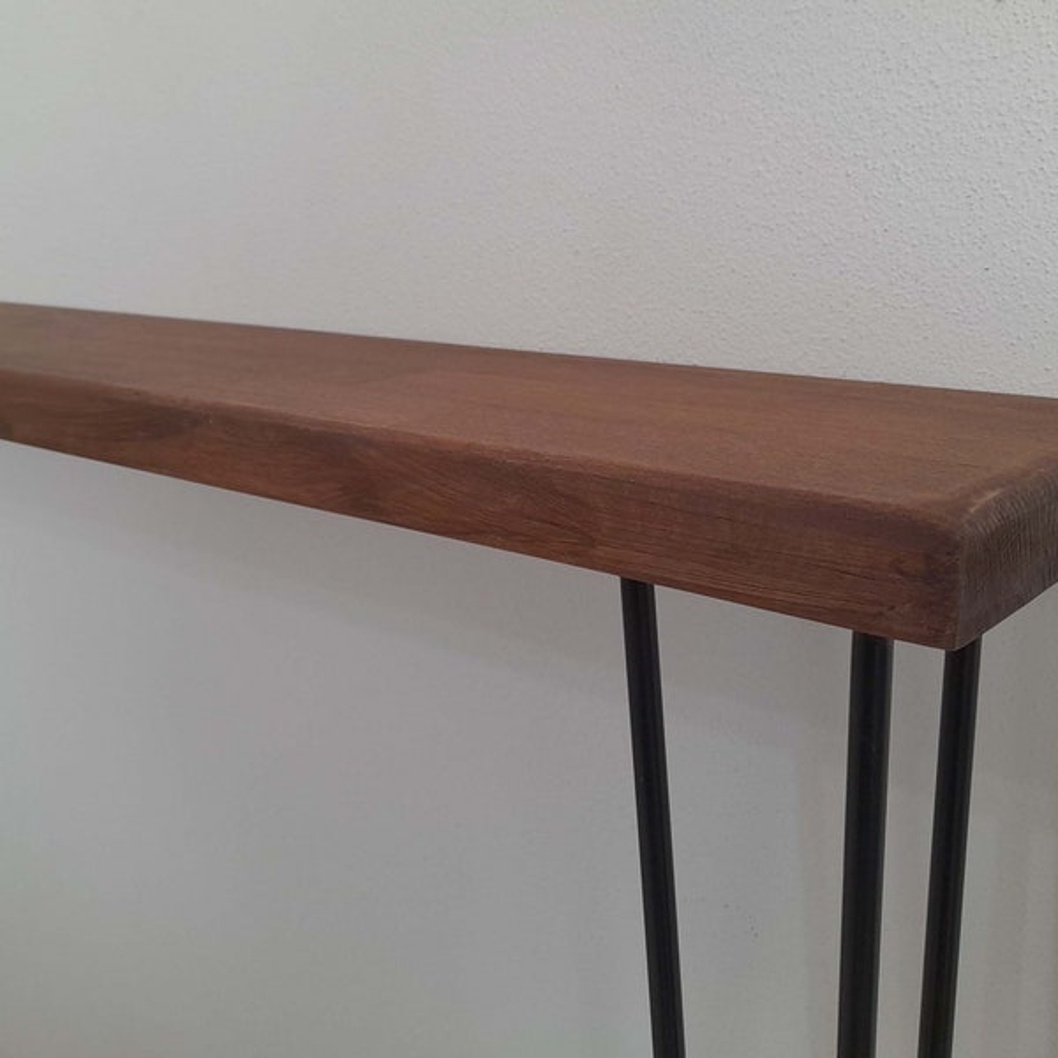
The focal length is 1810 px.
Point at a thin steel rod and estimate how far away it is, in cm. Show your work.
Location: (863, 845)
Edges: (856, 1057), (873, 637)
Size in the image = √((873 - 856)² + (1057 - 637)²) = 420 px
True size ≈ 13.5 cm
Distance = focal length × true size / size in the image = 1810 × 13.5 / 420 = 58.2 cm
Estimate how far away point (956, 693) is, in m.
0.597
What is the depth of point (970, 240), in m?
0.640
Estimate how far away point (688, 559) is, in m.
0.523
